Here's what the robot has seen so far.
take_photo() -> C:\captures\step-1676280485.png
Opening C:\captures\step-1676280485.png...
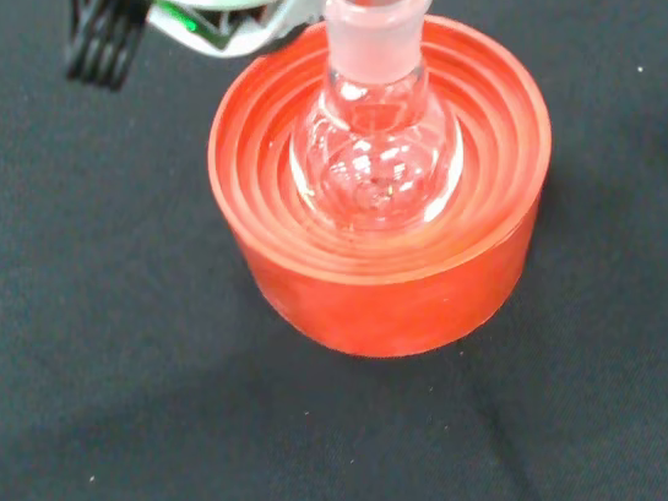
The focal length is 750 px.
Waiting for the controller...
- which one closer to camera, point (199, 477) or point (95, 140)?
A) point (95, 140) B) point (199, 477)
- B
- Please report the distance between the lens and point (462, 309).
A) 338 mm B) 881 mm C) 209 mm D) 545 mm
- C
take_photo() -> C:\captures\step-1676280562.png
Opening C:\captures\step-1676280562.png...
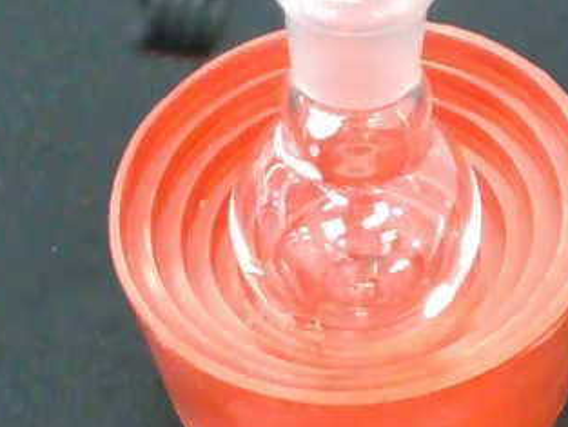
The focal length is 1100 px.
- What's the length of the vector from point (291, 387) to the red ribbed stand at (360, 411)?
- 13 mm
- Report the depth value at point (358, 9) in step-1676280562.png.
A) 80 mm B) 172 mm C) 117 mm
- B
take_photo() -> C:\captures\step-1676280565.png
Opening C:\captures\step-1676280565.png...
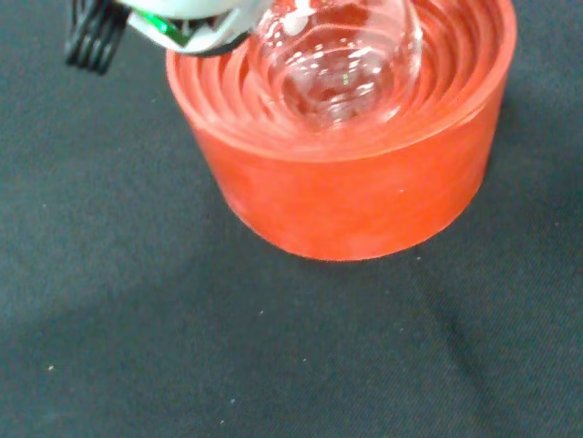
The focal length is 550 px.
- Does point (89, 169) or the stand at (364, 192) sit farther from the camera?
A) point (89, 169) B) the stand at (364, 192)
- A
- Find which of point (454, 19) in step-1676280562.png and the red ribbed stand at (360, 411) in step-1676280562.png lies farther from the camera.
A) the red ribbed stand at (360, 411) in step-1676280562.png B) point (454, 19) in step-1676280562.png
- B
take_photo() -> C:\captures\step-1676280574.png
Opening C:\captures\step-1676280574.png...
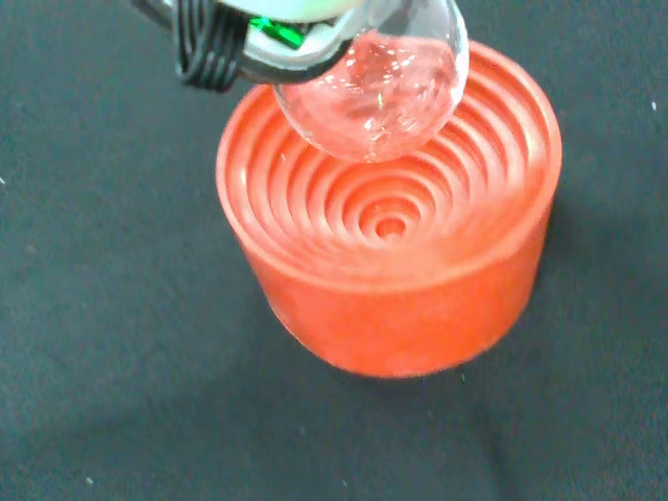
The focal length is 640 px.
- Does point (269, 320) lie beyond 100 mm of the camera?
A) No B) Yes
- B
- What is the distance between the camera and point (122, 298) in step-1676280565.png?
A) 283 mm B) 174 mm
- B
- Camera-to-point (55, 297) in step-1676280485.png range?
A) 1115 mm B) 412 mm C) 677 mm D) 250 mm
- D
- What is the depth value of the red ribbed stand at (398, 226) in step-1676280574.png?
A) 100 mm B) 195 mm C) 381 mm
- B
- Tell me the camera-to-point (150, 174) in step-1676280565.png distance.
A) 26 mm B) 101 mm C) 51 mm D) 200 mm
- D
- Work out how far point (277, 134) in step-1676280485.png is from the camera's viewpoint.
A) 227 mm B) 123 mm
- A
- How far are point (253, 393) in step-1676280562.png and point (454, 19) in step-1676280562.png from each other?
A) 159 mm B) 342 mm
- A
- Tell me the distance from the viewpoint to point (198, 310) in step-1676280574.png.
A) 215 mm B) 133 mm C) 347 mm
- A
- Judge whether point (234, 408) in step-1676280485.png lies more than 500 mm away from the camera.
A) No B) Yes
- A
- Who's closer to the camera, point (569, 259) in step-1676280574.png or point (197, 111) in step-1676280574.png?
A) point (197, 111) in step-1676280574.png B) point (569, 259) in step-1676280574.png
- B
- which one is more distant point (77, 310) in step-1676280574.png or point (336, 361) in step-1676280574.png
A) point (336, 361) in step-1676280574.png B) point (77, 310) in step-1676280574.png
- B
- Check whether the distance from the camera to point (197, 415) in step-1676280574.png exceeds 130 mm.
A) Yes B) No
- A
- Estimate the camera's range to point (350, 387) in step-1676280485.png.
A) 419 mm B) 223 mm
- B
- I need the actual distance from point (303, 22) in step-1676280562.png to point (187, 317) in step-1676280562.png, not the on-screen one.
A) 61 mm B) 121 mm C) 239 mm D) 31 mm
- A
